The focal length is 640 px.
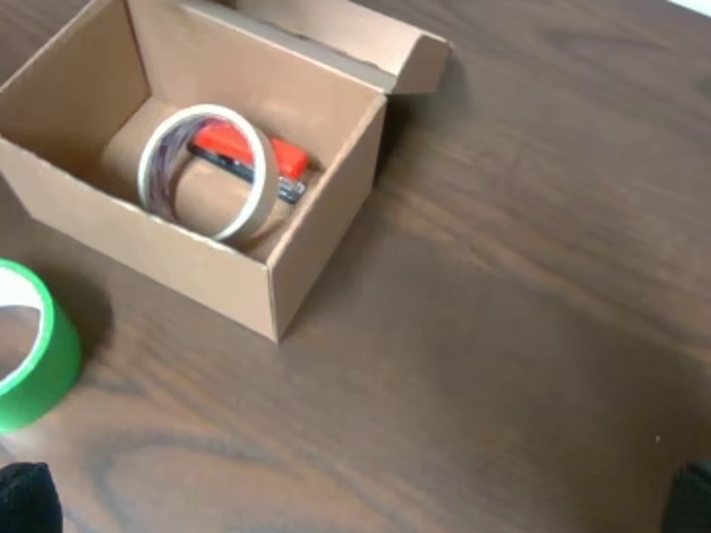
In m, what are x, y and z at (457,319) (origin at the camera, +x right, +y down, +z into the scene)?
(0.067, 0.035, 0.416)

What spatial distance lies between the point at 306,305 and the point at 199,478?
0.123m

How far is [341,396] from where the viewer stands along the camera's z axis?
386 millimetres

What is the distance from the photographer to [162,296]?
40.9cm

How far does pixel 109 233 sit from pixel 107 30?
13.7 cm

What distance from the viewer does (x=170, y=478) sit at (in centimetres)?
35.7

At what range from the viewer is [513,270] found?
0.436 m

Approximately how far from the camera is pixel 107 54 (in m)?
0.420

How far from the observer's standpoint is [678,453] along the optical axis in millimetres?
383

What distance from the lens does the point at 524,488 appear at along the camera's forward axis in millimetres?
367

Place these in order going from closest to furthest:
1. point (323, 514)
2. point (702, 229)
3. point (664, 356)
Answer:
point (323, 514)
point (664, 356)
point (702, 229)

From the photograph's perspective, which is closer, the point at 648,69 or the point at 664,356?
the point at 664,356

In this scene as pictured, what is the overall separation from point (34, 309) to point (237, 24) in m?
0.218

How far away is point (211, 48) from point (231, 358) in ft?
0.658

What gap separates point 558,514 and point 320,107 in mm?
285

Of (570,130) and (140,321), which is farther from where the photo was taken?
(570,130)

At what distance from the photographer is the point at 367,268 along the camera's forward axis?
0.429 metres

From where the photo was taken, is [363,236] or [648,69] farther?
[648,69]

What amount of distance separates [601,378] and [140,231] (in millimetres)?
293

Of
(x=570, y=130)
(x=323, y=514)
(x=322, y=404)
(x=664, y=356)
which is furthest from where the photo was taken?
(x=570, y=130)

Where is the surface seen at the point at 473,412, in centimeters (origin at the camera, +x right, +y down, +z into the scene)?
(7.2, 8.9, 38.7)

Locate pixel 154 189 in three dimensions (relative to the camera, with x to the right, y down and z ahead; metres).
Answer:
(-0.133, -0.051, 0.422)

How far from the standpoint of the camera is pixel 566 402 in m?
0.394
